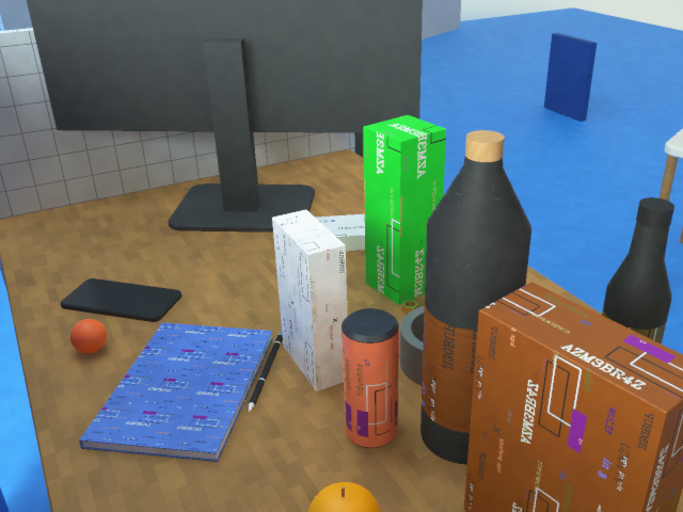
Could you estimate how far the book at (x=180, y=393) is from the camera? (Unit: mm)
756 mm

whats closer to the camera the point at (x=235, y=176) or the box at (x=400, y=202)
the box at (x=400, y=202)

delta depth the monitor at (x=231, y=81) vs the point at (x=534, y=502)? (Unit: mm)
514 mm

What's the distance to the ball at (x=88, y=336) from the camera position? (Unit: mm)
821 mm

Do you think the point at (x=573, y=204) or the point at (x=149, y=150) is closer to the camera?
the point at (x=149, y=150)

Camera distance of the point at (x=124, y=2)? (Unit: mm)
1036 mm

Let me know the depth of the point at (x=375, y=505). (Unit: mm)
570 mm

